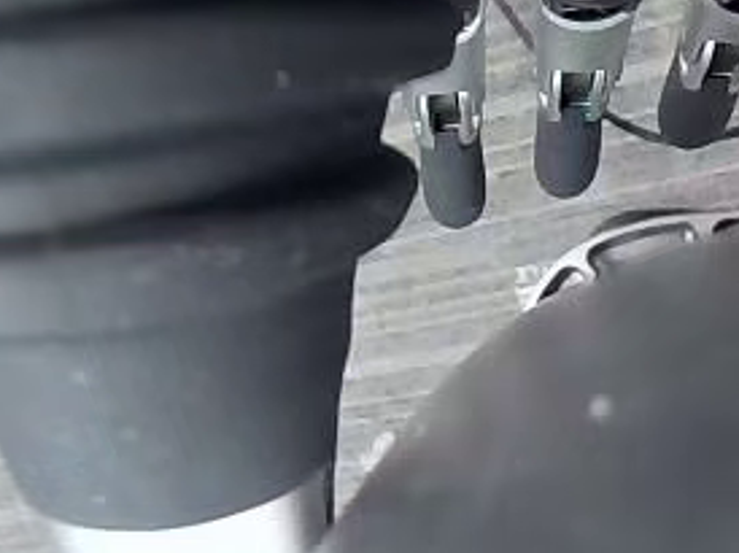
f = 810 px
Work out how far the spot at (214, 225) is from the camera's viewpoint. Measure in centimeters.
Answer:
4.9
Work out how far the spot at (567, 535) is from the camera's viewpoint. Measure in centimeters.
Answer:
6.8
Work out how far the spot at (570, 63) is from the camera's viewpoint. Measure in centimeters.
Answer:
20.1
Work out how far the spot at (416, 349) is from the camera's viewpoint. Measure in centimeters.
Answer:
66.4
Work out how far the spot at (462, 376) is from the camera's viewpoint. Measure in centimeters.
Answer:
11.6
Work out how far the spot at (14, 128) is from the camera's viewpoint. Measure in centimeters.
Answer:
4.6
